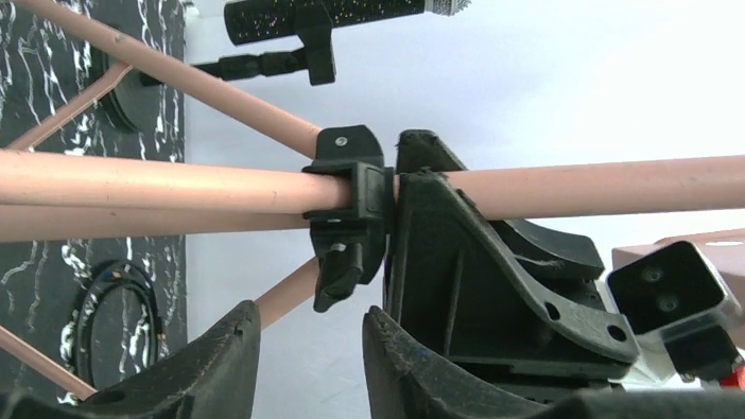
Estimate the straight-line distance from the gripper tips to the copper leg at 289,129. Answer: around 9.1 cm
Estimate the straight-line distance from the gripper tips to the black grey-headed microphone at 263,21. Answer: around 36.4 cm
